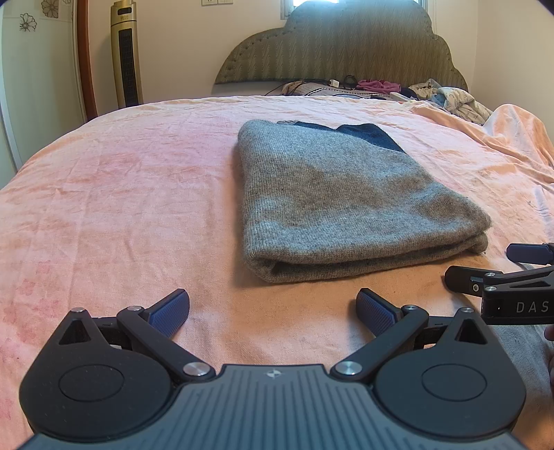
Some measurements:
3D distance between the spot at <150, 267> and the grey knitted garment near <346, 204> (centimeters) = 14.5
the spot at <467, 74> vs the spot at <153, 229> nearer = spot at <153, 229>
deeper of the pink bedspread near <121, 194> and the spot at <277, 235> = pink bedspread near <121, 194>
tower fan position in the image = <126, 55>
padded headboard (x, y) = <346, 45>
